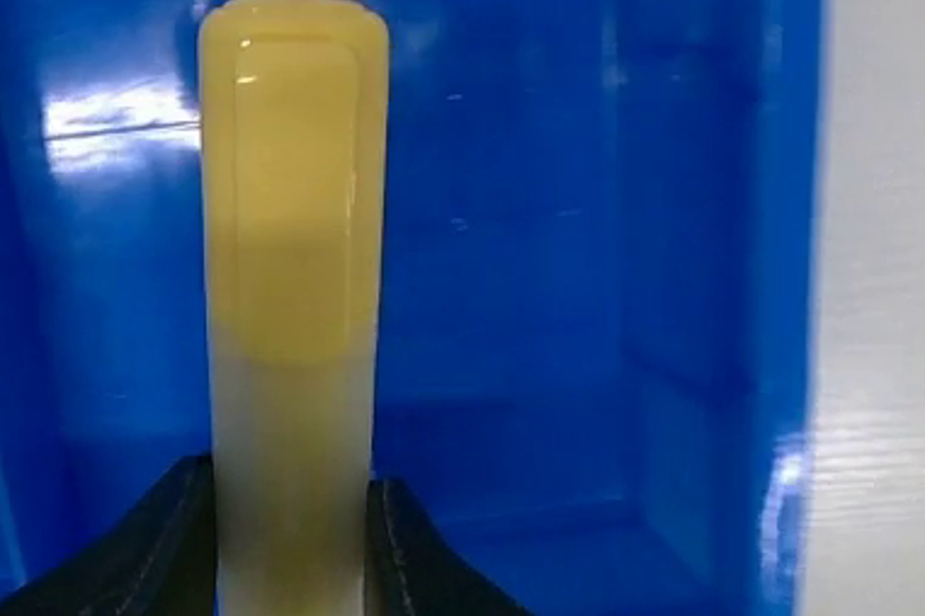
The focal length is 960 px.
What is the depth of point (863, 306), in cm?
28.0
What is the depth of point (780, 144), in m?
0.18
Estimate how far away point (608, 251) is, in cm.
26.8
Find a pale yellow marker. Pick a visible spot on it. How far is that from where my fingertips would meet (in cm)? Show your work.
Where the fingertips would meet: at (291, 489), depth ≈ 14.9 cm
Pale yellow marker: at (290, 348), depth ≈ 13.0 cm
Ahead = object depth - fingertip depth = 13.0 - 14.9 = -1.9 cm
Right of the fingertips ≈ 0.1 cm
Down from the fingertips ≈ -2.1 cm
Distance = √(ahead² + right² + down²) = √((-1.9)² + 0.1² + (-2.1)²) = 2.8 cm
